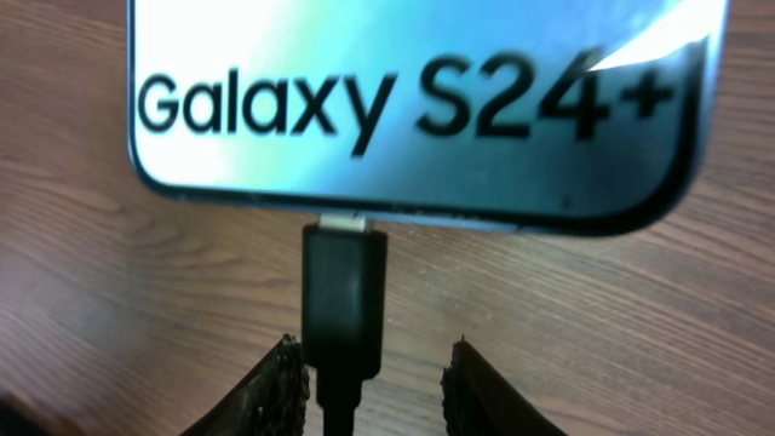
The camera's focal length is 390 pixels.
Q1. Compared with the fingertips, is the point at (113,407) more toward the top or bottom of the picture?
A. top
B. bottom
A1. B.

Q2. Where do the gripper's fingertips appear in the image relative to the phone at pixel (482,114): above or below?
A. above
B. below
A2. B.

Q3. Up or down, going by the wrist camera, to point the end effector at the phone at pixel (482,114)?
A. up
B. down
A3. A.

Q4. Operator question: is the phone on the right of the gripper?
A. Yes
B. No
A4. A.

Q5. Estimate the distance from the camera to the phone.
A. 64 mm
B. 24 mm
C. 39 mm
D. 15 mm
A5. C.

